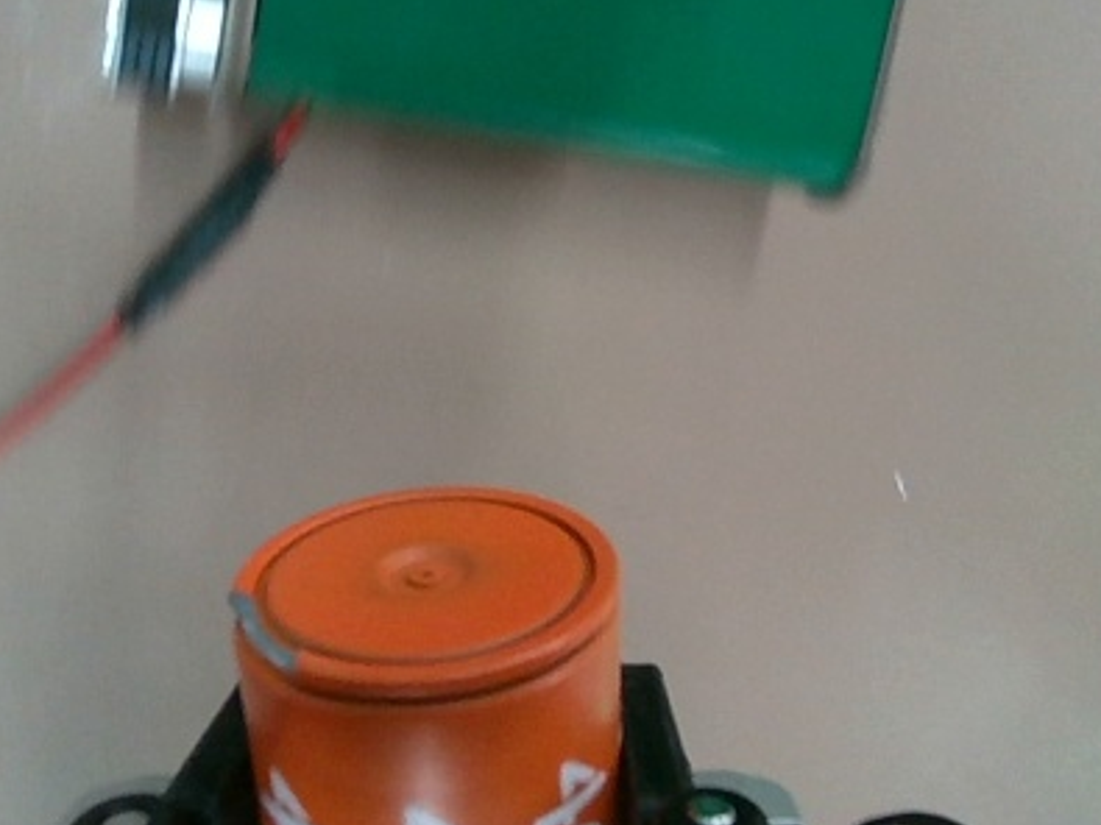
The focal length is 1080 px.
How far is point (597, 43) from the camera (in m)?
0.24
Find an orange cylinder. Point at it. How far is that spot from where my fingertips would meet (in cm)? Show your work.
Where the fingertips would meet: pixel (453, 721), depth ≈ 16.4 cm
Orange cylinder: pixel (422, 634), depth ≈ 11.3 cm
Forward = object depth − fingertip depth = 11.3 − 16.4 = -5.1 cm
Right of the fingertips ≈ 0.0 cm
Down from the fingertips ≈ -2.9 cm
Total distance = √(forward² + right² + down²) = √((-5.1)² + 0.0² + (-2.9)²) = 5.9 cm
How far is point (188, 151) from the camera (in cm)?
28.1
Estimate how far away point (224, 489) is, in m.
0.30
